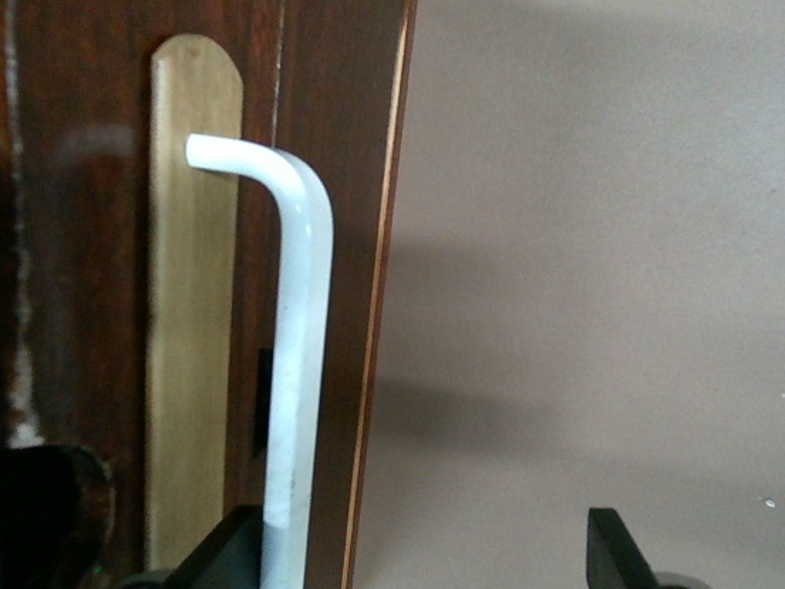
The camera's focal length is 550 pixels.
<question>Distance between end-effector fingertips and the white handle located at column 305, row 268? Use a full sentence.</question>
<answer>The straight-line distance between the gripper tips and the white handle located at column 305, row 268 is 8.9 cm.</answer>
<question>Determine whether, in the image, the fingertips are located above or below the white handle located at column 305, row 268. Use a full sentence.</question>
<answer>In the image, the fingertips are below the white handle located at column 305, row 268.</answer>
